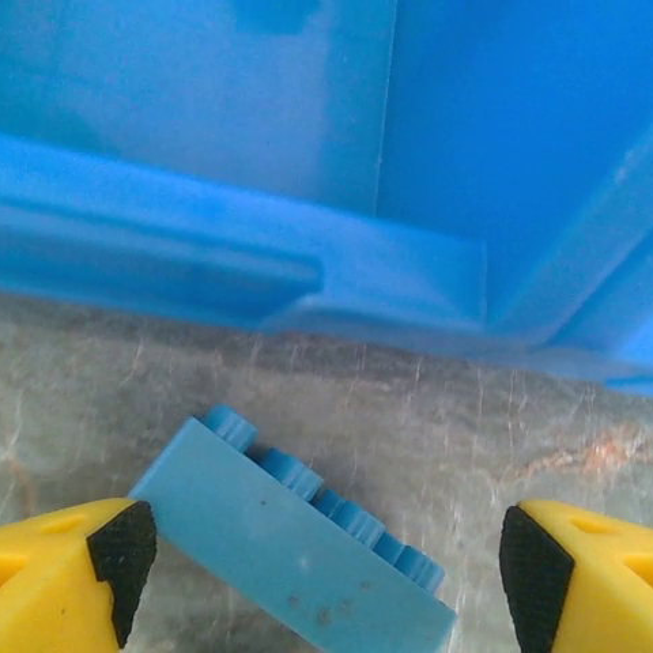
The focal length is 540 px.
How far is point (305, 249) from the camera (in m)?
0.08
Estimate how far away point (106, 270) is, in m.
0.08
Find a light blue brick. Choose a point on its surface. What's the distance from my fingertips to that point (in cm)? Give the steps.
Where the fingertips would meet: pixel (323, 525), depth ≈ 9.4 cm
Light blue brick: pixel (298, 546), depth ≈ 10.1 cm
Forward = object depth - fingertip depth = 10.1 - 9.4 = 0.7 cm
Right of the fingertips ≈ -0.5 cm
Down from the fingertips ≈ 0.6 cm
Straight-line distance = √(forward² + right² + down²) = √(0.7² + (-0.5)² + 0.6²) = 1.0 cm
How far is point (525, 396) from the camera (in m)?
0.15
